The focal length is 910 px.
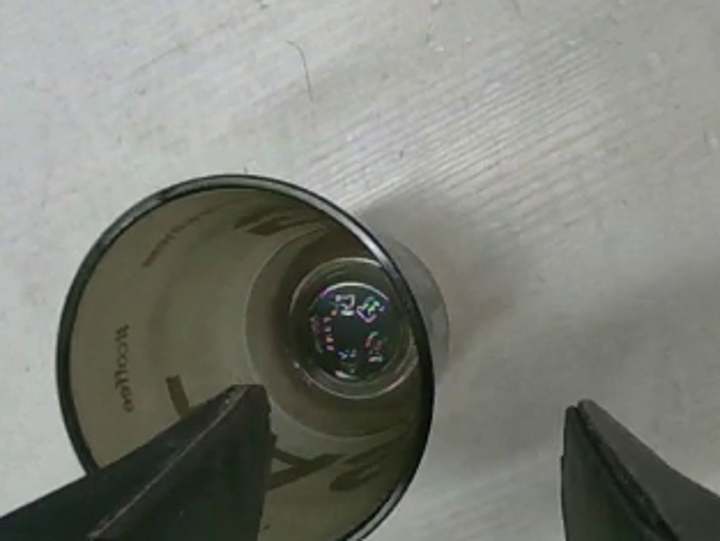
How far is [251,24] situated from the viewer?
0.961 ft

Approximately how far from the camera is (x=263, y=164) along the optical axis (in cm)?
29.5

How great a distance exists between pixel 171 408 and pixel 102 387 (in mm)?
27

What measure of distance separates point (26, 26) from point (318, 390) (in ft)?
0.513

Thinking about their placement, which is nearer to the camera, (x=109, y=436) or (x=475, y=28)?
(x=109, y=436)

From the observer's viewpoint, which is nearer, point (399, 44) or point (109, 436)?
point (109, 436)

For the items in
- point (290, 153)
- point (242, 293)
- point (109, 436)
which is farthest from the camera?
point (290, 153)

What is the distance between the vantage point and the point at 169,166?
0.304 metres

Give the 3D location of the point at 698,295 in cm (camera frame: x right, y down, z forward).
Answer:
(10.0, 0.7, 25.9)

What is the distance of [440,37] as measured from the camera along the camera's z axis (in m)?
0.276

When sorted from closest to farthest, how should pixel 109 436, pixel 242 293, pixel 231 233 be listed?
pixel 109 436 → pixel 231 233 → pixel 242 293

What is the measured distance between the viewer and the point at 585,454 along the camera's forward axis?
12.2 cm

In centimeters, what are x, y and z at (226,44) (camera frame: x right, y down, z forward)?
(-4.2, -7.1, 29.6)

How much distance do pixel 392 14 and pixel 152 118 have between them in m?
0.086

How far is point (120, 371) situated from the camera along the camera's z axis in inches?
8.98

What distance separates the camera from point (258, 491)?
0.486ft

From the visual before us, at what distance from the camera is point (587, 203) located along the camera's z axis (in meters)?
0.267

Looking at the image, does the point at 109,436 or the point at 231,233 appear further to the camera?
the point at 231,233

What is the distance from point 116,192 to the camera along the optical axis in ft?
1.016

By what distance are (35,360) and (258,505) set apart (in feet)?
0.657

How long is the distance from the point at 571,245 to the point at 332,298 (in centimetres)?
7.6

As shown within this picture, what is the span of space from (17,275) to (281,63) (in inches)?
4.68

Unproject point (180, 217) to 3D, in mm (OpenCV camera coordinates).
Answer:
(-41, -12, 215)
